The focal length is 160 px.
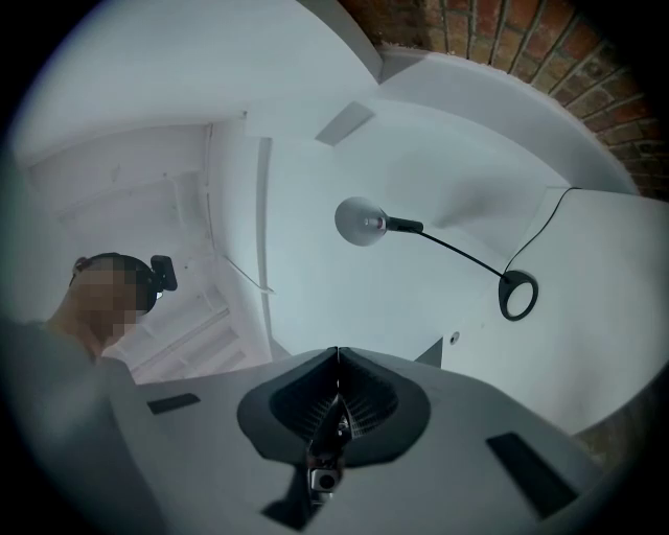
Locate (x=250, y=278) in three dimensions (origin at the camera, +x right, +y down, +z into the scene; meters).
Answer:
(-0.869, 0.071, 1.385)

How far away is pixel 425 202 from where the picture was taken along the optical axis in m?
0.50

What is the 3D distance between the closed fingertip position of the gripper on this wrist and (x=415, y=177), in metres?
0.61

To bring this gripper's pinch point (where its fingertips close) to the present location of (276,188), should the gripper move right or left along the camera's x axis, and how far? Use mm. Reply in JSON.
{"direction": "left", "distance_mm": 380}

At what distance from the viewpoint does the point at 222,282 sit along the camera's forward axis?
6.583 feet

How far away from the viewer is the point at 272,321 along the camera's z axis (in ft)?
5.45

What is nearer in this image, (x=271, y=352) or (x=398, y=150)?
(x=398, y=150)

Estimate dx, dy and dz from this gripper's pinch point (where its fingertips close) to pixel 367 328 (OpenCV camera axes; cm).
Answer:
(16.4, 29.4, 80.5)

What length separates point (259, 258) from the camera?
45.62 inches

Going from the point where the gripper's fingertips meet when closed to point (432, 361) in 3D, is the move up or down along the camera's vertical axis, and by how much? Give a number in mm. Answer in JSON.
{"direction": "down", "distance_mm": 379}

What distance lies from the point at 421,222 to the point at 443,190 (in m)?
0.14

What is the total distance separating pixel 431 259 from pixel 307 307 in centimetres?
89.5

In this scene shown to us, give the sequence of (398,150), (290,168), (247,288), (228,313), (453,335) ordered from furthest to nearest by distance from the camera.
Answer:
(228,313), (247,288), (290,168), (453,335), (398,150)

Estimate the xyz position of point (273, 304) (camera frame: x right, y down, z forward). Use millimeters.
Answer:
(-666, 330, 1460)

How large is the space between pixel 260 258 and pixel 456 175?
4.224ft

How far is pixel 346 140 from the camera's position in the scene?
1.778 ft

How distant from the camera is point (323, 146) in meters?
0.60

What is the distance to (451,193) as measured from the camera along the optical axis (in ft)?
1.46

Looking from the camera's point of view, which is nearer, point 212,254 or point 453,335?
point 453,335

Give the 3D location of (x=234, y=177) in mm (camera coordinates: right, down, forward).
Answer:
(-773, -683, 918)

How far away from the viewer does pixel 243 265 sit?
1.37 m

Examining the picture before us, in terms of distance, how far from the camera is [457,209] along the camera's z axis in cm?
45.5

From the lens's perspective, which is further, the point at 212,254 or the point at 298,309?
the point at 212,254

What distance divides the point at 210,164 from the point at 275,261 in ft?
3.70

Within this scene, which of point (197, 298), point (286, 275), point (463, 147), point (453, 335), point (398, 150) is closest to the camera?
point (463, 147)

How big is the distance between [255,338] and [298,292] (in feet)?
5.92

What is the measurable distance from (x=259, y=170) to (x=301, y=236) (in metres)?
0.49
